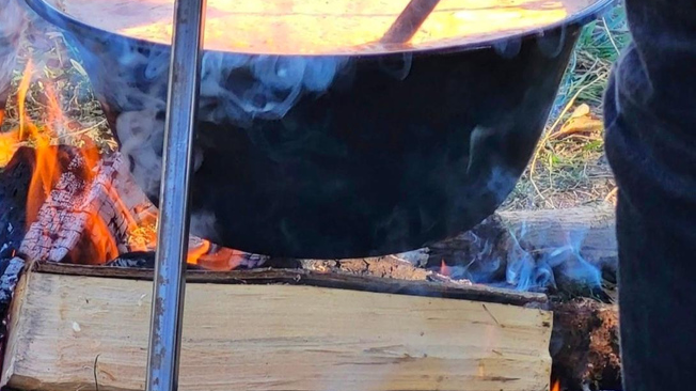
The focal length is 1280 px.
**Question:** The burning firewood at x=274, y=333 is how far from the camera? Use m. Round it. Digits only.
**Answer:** 0.99

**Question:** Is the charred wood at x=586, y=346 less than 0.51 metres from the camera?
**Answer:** Nope

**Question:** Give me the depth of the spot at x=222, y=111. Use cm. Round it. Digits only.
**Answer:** 89

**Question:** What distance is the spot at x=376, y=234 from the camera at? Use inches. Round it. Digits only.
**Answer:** 38

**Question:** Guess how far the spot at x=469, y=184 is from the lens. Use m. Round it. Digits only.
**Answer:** 0.96

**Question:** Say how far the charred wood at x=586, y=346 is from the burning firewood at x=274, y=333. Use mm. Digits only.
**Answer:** 254

